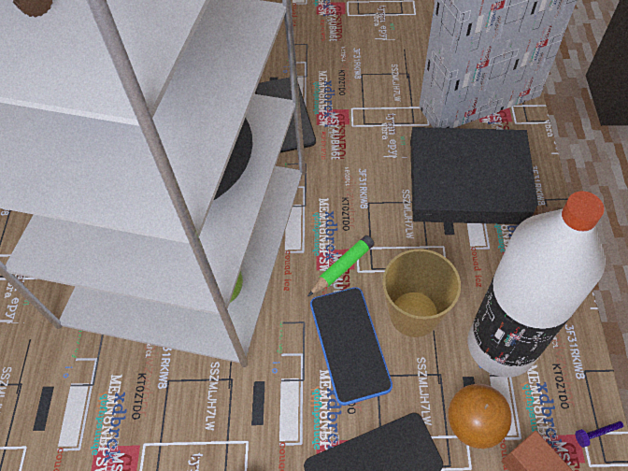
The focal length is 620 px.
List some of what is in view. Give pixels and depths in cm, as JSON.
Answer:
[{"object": "box", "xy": [471, 176], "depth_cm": 86.2}, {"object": "bottle", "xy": [538, 286], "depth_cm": 55.0}, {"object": "cup", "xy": [420, 291], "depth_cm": 80.0}, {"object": "bolt", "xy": [586, 436], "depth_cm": 68.6}]

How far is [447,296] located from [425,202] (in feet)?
0.496

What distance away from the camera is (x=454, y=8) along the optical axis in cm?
76.2

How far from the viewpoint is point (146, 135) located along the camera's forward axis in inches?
15.45

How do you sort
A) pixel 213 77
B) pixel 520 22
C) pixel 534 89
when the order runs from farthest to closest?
pixel 534 89 > pixel 520 22 > pixel 213 77

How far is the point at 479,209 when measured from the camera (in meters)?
0.832

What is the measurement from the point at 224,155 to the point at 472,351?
400mm

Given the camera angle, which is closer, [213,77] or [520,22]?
[213,77]

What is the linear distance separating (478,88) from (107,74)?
24.38 inches

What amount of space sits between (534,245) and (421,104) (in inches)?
18.46

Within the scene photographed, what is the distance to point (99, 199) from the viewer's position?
539 mm

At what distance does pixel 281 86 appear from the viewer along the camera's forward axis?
997 mm

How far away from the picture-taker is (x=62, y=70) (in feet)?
1.356

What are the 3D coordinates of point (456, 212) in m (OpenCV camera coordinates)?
(0.195, -0.031, 0.838)

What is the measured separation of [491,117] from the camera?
0.958 meters

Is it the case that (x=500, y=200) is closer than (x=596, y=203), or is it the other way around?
(x=596, y=203)

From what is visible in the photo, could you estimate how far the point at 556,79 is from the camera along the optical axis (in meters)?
2.222

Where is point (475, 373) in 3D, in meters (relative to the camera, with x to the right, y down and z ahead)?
(0.198, 0.169, 0.750)
